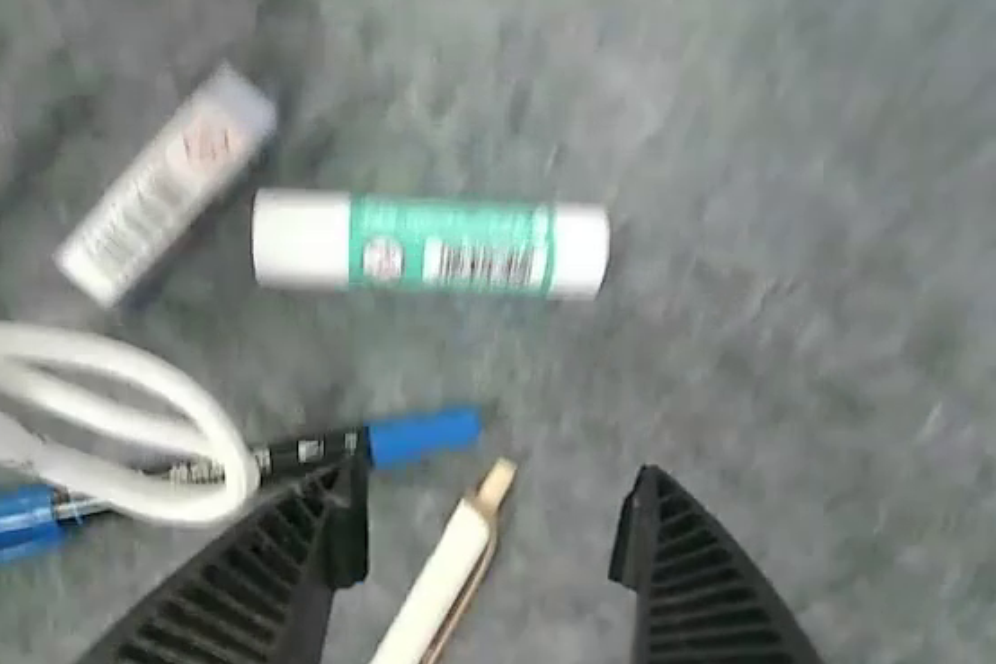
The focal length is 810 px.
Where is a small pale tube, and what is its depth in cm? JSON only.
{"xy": [164, 186], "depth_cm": 19.3}
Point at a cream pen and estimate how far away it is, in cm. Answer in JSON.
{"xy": [410, 634], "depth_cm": 19.6}
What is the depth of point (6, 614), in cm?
20.3
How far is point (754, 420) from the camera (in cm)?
20.7
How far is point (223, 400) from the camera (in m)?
0.205
